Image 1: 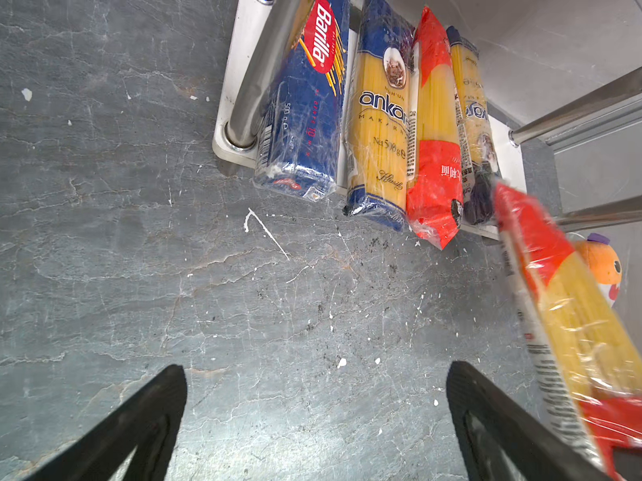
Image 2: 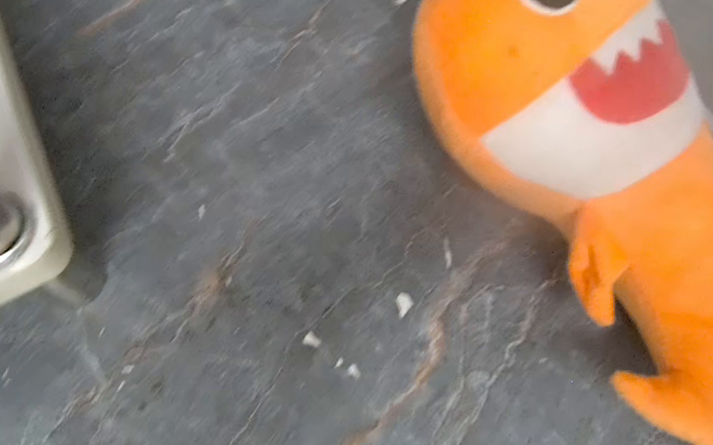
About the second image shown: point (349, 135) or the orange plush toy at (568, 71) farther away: point (349, 135)
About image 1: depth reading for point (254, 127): 21.0 cm
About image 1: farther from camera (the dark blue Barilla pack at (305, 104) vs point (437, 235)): point (437, 235)
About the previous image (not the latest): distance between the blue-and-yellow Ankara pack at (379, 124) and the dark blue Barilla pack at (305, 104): 9.3 cm
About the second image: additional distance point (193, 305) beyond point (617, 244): 4.8 cm
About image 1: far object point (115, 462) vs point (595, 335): point (595, 335)
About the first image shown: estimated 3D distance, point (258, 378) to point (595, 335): 30.0 cm
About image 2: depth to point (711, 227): 22.1 cm
